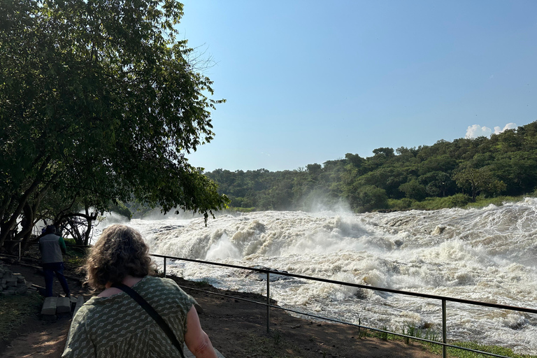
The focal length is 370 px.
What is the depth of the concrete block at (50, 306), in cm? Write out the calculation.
Edges: (49, 297), (49, 315)
True span ≈ 30.6 cm
Apparent span = 315 - 297 = 18 px
Distance from the camera = focal length * true span / apparent span = 370 * 30.6 / 18 = 629.0 cm
